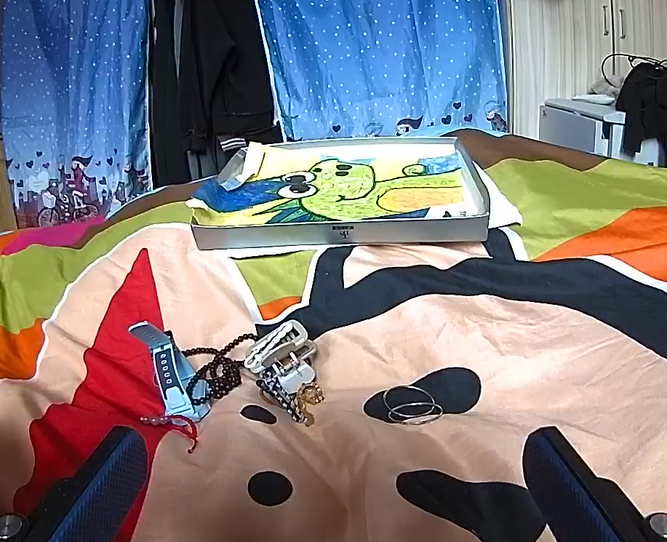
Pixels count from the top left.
Query: Tell me if the surface at [172, 311] is beyond 800 millimeters from the camera. Answer in JSON.
Result: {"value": false}
Query: Depth reading at the surface at [94, 237] (mm)? Answer in JSON.
Result: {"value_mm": 612}
Query: Which is at a greater distance from the camera, the surface at [100, 236] or the surface at [230, 527]? Answer in JSON.
Result: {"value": "surface at [100, 236]"}
Query: Is it the surface at [460, 87] or the surface at [541, 190] that's farther from the camera? Answer in JSON.
Result: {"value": "surface at [460, 87]"}
Query: What is the distance between the camera and the surface at [340, 108] (mm)? Answer in JSON.
Result: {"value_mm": 1194}
